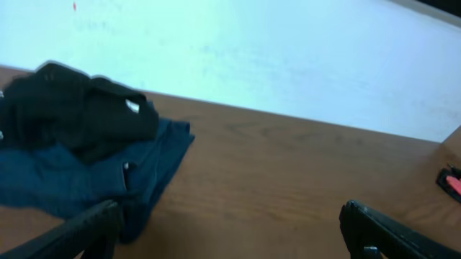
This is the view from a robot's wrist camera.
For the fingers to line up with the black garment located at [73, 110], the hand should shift 21.4 cm left.
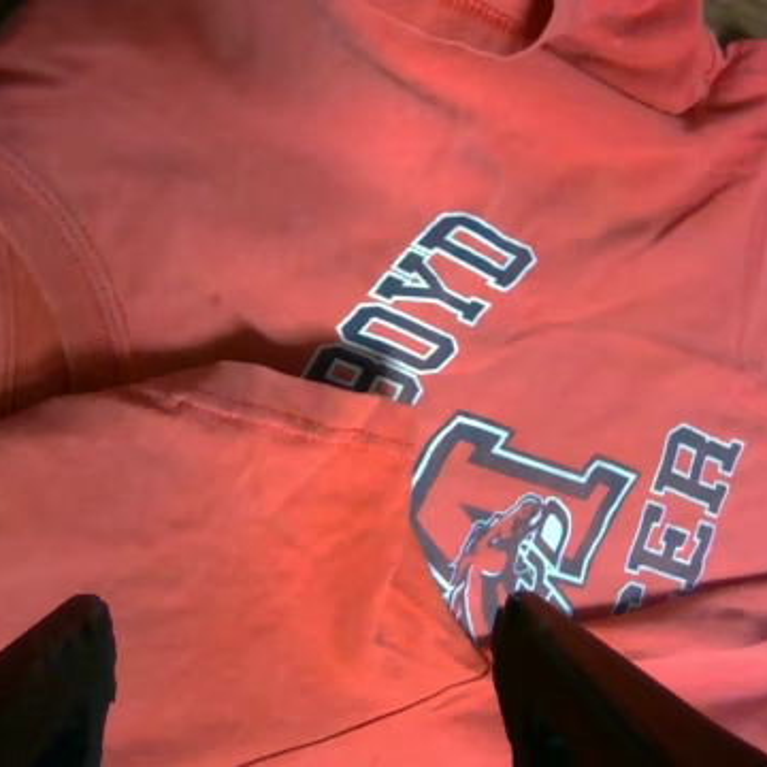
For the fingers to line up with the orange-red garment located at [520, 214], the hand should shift 8.2 cm right.
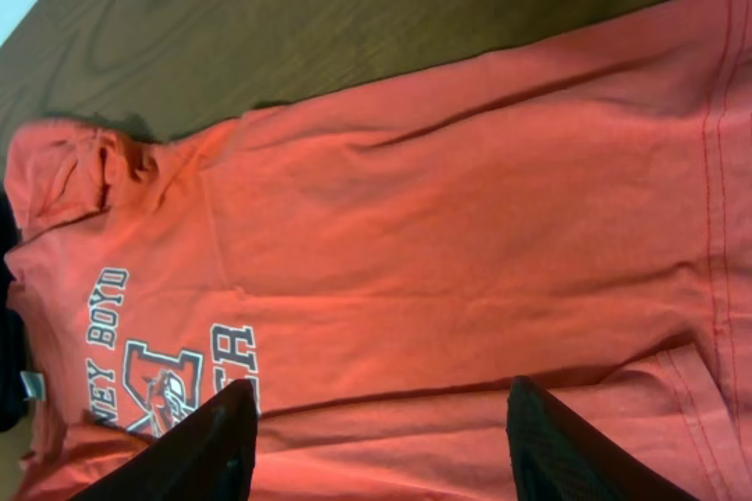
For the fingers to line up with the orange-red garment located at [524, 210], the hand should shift 8.3 cm right.
